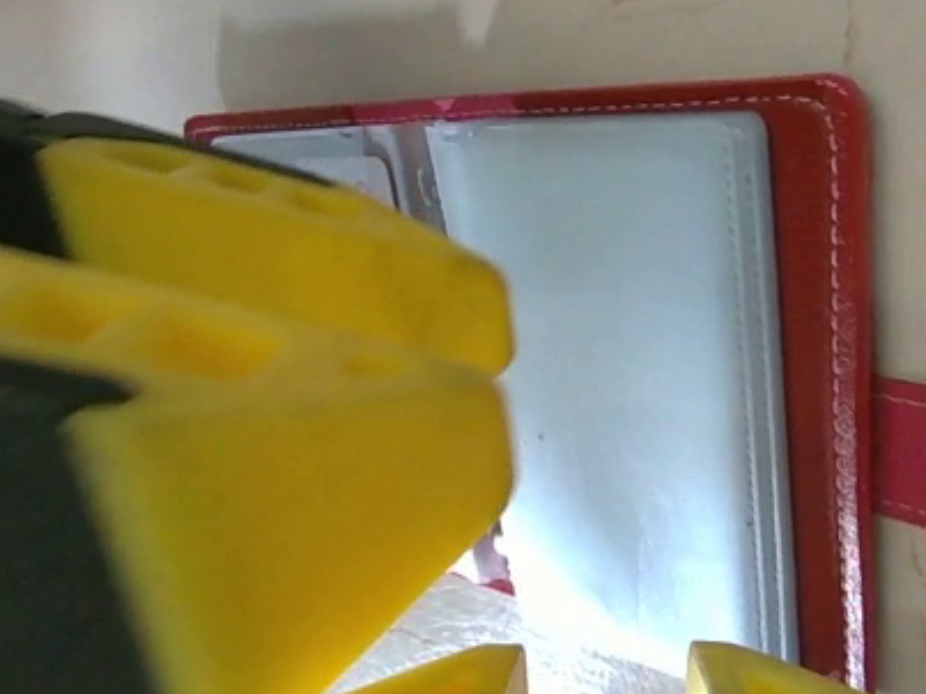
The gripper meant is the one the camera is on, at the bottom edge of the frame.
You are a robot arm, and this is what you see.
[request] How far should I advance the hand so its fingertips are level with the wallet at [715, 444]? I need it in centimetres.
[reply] 4.7 cm ahead.
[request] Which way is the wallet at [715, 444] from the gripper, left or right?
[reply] The wallet at [715, 444]? right.
